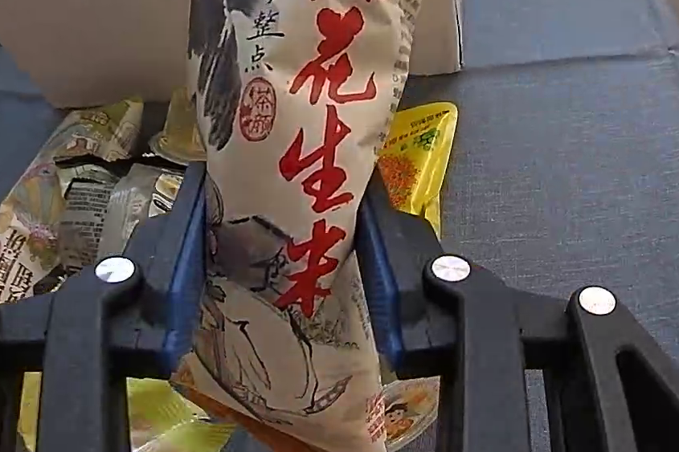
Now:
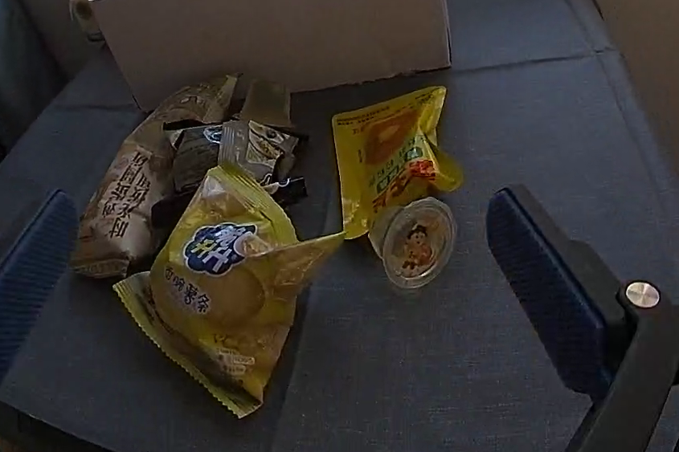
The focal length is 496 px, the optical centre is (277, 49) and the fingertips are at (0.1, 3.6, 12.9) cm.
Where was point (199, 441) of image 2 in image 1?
out of view
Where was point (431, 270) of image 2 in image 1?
[412, 434]
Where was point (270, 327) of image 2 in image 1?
out of view
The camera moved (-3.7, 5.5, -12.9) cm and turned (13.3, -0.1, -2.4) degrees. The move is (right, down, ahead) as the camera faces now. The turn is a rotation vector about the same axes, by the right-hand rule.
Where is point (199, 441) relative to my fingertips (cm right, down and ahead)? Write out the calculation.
Match in image 1: out of view, so can't triangulate
Depth ≈ 17.9 cm
Right of the camera ≈ -3.7 cm
Down from the camera ≈ 18.7 cm
Offset = (right, down, depth) − fingertips = (-3.7, 18.7, 17.9) − (0.1, 3.6, 12.9) = (-3.8, 15.1, 5.0) cm
Between the fingers? no
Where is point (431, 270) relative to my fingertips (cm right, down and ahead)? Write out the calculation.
Match in image 1: (412, 434)
Lens distortion: too large to triangulate
Depth ≈ 22.8 cm
Right of the camera ≈ 7.9 cm
Down from the camera ≈ 11.3 cm
Offset = (right, down, depth) − fingertips = (7.9, 11.3, 22.8) − (0.1, 3.6, 12.9) = (7.8, 7.7, 9.9) cm
Between the fingers? no
